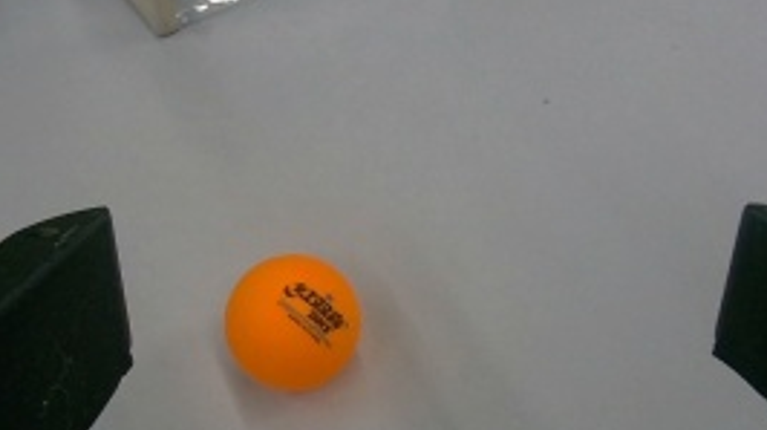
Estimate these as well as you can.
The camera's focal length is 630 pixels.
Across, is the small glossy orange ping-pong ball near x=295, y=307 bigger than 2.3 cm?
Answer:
yes
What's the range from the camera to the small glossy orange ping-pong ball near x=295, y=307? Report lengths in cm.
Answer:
About 17.0 cm from the camera.
